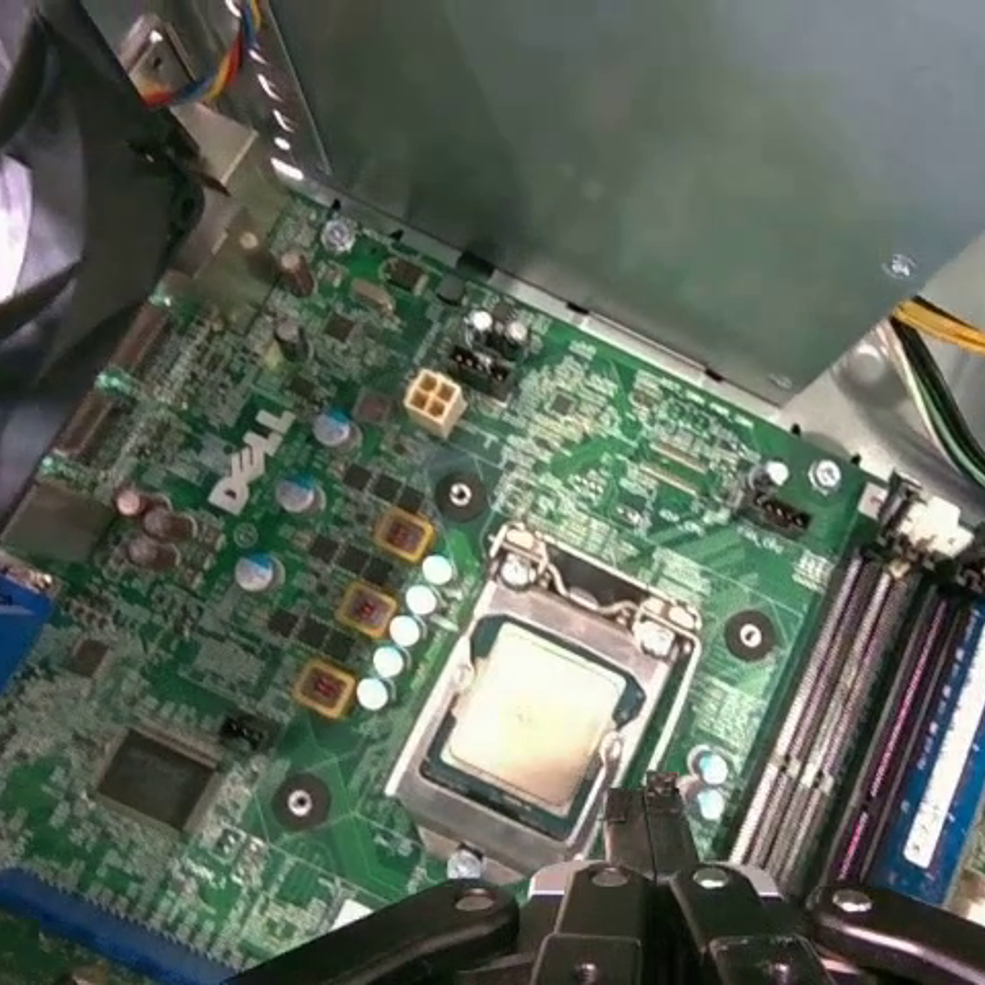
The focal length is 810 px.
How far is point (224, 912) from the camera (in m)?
0.169
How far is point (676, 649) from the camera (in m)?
0.188
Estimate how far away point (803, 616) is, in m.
0.195
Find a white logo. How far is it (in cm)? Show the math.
Position in the image: (230, 493)
Edges: (222, 508), (275, 415)
Apparent size = √((275 − 222)² + (508 − 415)²) = 107 px
True size ≈ 2.4 cm
Depth = focal length × true size / apparent size = 810 × 2.4 / 107 = 18.2 cm
